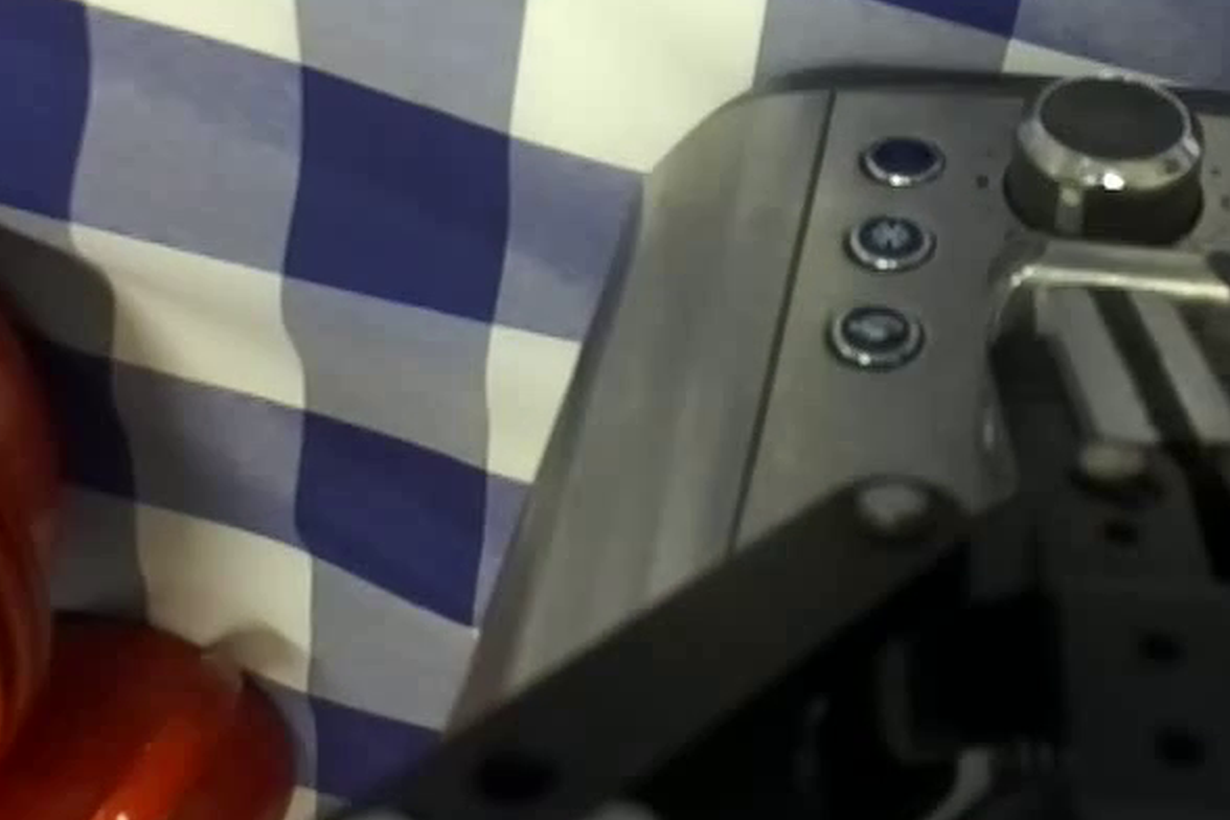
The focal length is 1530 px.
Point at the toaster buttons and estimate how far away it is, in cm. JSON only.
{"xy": [887, 245], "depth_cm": 20.4}
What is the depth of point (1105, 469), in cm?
12.6
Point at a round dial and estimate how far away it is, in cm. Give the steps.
Position in the image: (1109, 160)
Edges: (1011, 162), (1199, 162)
Size in the image = 1199 - 1011 = 188 px
True size: about 2.4 cm
Distance from the camera = focal length * true size / size in the image = 1530 * 2.4 / 188 = 19.5 cm
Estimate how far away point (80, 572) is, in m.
0.361
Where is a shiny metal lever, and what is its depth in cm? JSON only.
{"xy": [1122, 268], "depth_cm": 18.1}
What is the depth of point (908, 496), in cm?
12.1
